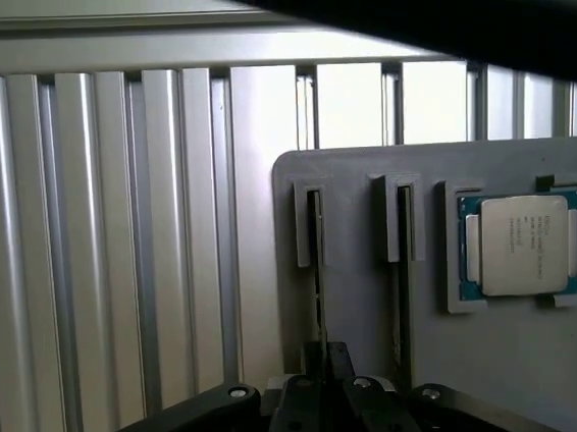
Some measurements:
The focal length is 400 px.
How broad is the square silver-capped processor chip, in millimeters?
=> 37
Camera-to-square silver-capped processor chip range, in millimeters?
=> 169
